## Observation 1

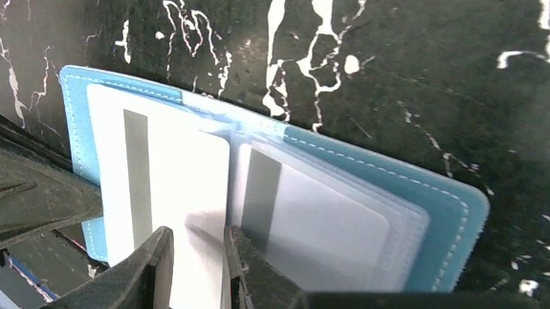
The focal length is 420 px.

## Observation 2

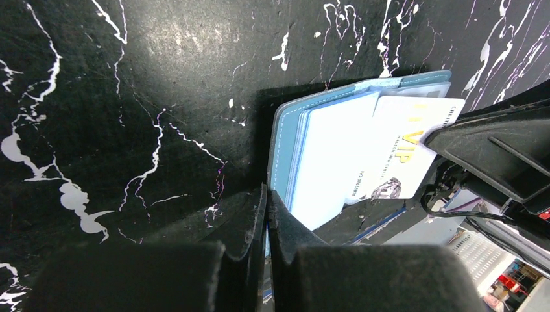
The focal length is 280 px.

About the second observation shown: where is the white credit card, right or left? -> right
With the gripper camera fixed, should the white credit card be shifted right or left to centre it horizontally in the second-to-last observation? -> right
